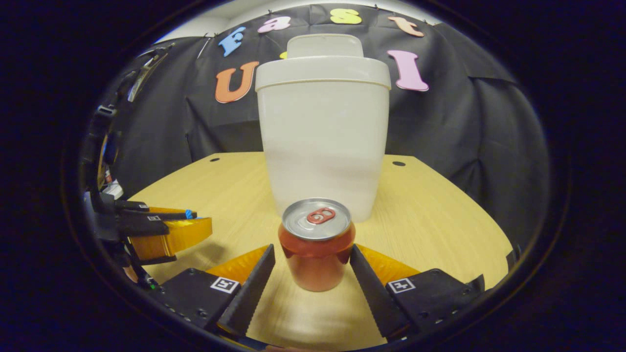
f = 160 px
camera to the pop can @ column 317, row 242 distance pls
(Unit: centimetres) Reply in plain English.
Approximately 11.0cm.

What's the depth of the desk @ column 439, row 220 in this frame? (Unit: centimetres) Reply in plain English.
Depth: 24.1cm.

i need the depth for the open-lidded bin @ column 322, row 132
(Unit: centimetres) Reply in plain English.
I'd say 20.4cm.

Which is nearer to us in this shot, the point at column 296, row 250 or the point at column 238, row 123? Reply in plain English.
The closer one is the point at column 296, row 250.

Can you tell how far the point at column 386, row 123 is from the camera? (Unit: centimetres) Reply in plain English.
Close to 19.4cm.

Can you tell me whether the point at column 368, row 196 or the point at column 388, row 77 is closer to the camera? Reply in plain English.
I'd say the point at column 388, row 77.

